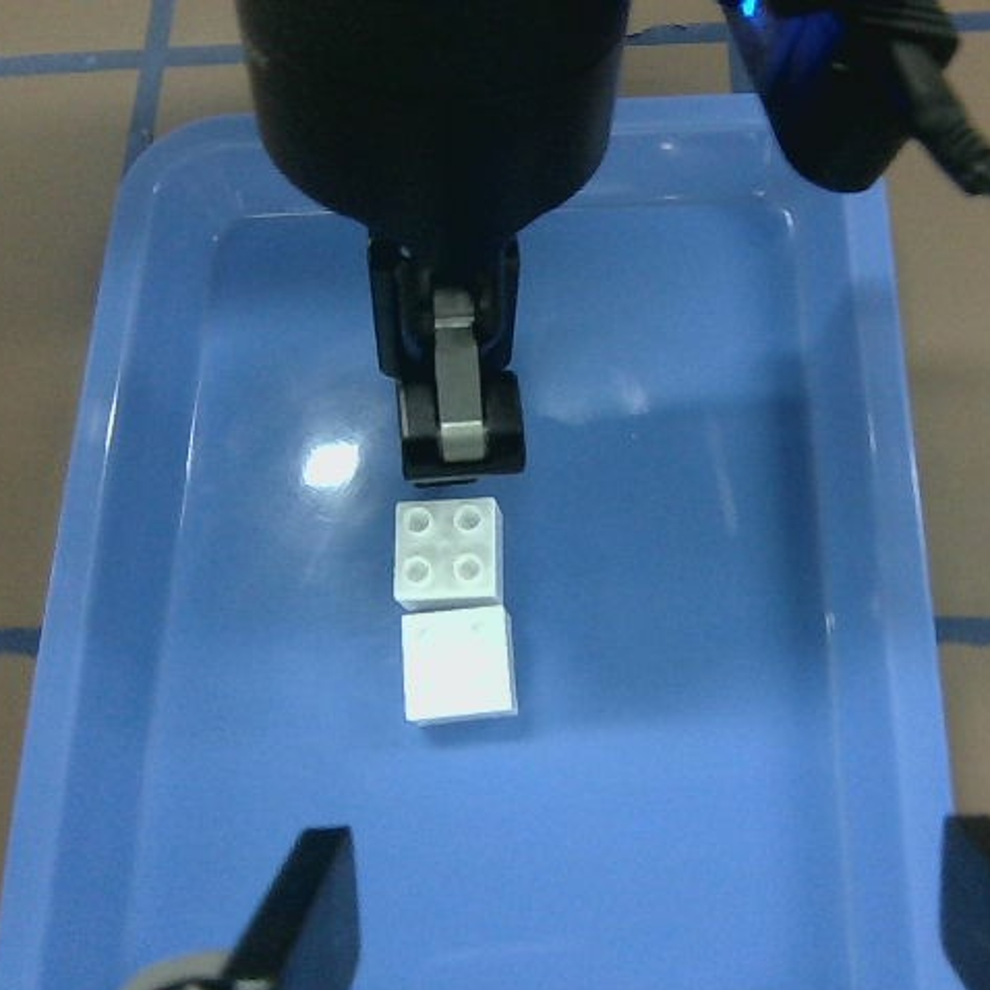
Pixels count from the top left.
Q1. Tell the distance of the fingers tips to the tray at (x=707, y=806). [mm] Roughly is fine. Leave out the unit.
A1. 138

